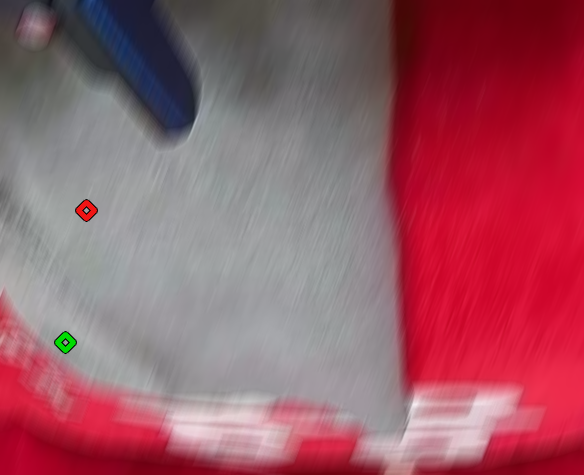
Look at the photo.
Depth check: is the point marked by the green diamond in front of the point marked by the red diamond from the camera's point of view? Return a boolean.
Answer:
False
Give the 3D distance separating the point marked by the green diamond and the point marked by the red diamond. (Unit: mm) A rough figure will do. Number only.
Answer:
113
